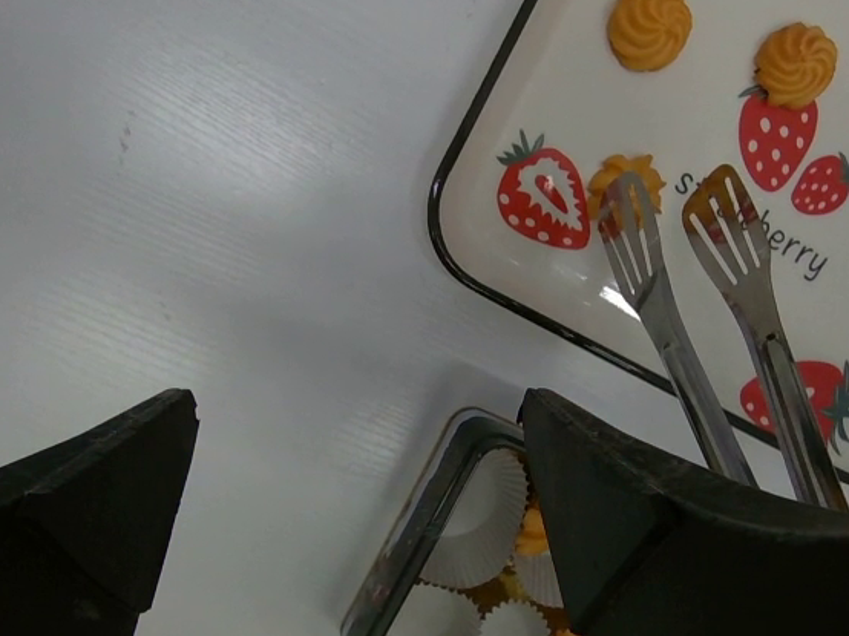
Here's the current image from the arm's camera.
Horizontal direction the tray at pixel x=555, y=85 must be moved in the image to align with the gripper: left.
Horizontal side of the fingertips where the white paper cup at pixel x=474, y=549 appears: right
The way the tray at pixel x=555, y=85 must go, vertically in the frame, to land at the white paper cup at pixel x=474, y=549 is down.
